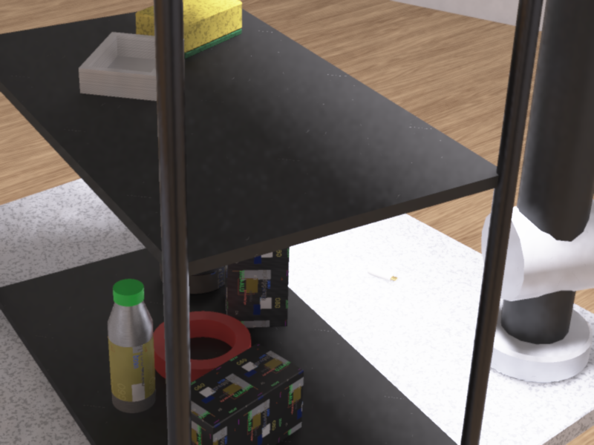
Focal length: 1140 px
Looking through the camera, the point at <284, 87> is about 1.127 meters away.
The distance from the camera to the bottle @ <131, 348> is 1.136 meters.
The photo places the point at <342, 417> at a depth of 1.180 meters.
The box @ <247, 400> lies at roughly 1.083 meters from the camera.
The distance between the camera and the tray @ <121, 58> comes out to 1.172 meters.
By my estimate, the point at <302, 403> is 1.198 meters from the camera.
